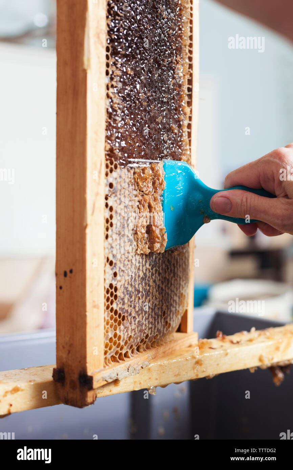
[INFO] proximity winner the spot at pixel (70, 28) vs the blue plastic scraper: the spot at pixel (70, 28)
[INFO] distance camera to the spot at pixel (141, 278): 583 mm
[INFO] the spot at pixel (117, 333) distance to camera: 555 mm
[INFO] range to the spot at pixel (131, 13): 555 mm
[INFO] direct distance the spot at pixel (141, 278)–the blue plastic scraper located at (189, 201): 88 mm
